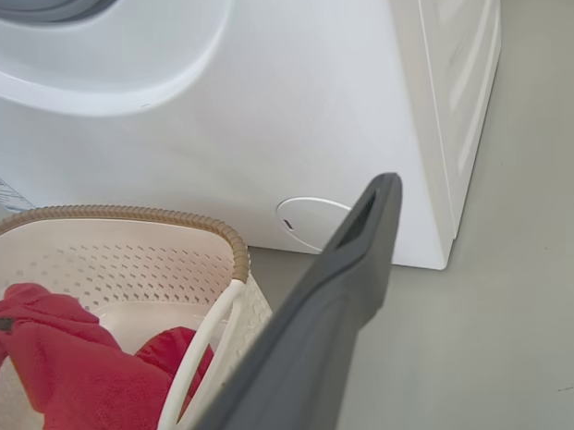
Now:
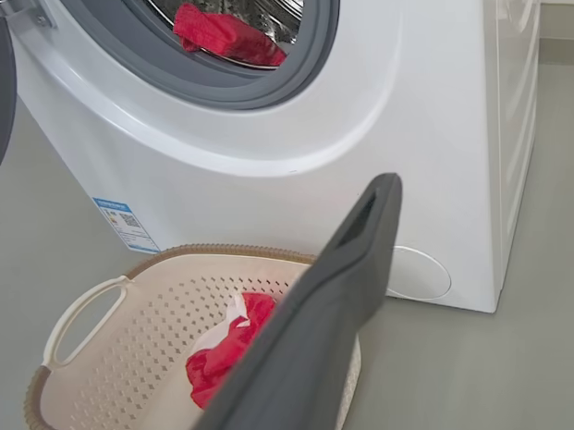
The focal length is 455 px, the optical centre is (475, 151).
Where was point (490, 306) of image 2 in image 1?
[439, 262]
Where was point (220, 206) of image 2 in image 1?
[79, 156]
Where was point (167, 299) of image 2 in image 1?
[30, 275]
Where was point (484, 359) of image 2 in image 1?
[435, 325]
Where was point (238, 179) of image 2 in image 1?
[83, 120]
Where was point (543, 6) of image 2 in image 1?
out of view
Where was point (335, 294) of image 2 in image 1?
on the gripper
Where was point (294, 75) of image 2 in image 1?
out of view
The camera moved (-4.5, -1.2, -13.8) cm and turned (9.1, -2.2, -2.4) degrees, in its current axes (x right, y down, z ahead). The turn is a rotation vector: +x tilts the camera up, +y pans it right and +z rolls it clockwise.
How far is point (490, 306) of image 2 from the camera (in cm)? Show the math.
Match in image 1: (439, 262)
Lens distortion: small
With the camera's turn undone = (439, 262) rotated by (-9.1, 2.2, 2.4) degrees = (449, 341)
Disparity in x = 449 − 490 = -41 px
Pixels from centre = 449 − 475 = -26 px
Depth = (focal length × move right − pixels from centre × move ahead) / disparity = (455 × (-4.5) − (-26) × (-13.8)) / (-41) = (-2047.5 − 358.8) / (-41) = -2406.3 / (-41) = 58.7 cm
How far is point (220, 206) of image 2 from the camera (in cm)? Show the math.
Match in image 1: (79, 156)
Lens distortion: too large to triangulate
Depth ≈ 58.7 cm
